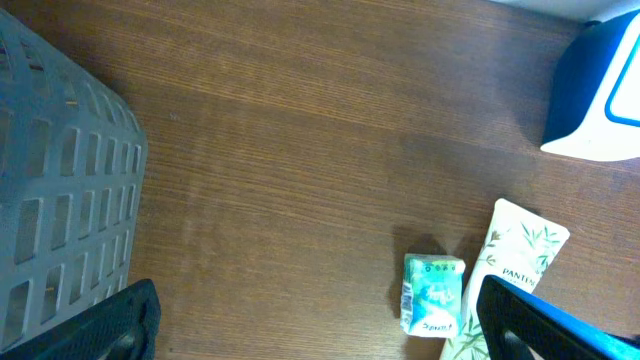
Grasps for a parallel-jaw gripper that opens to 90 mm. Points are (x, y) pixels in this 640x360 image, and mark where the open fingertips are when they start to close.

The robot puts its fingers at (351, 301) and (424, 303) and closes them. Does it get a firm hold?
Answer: No

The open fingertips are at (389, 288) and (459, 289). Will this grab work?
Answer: Yes

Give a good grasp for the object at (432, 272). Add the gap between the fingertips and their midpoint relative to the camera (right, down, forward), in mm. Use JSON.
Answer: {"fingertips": [[384, 295], [463, 295]], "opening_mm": 82, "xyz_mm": [103, 114, 323]}

